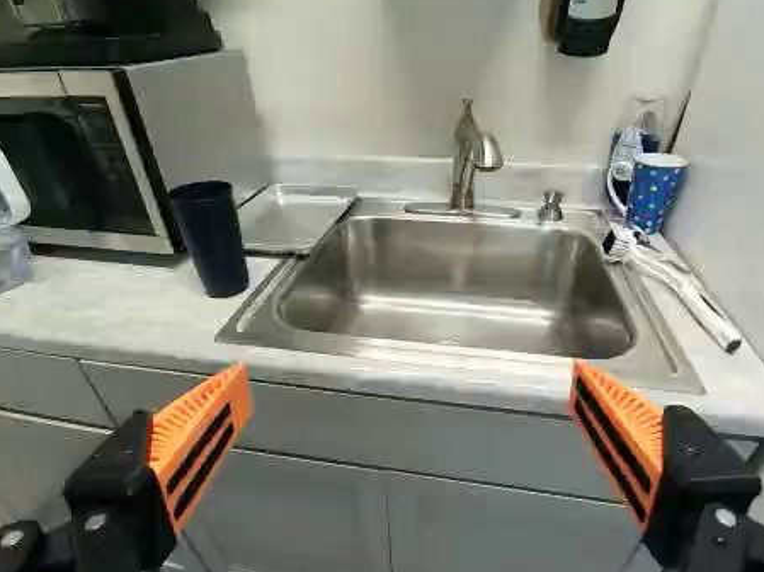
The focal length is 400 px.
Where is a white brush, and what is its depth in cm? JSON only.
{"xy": [672, 278], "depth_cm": 61.7}
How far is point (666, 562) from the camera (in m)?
0.114
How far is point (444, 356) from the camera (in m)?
0.513
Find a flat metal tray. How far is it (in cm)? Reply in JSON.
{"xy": [295, 217], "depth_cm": 84.5}
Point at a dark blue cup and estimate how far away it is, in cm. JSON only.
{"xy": [211, 240], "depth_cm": 56.1}
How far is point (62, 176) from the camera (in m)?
0.634
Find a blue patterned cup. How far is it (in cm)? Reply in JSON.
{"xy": [654, 193], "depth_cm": 71.9}
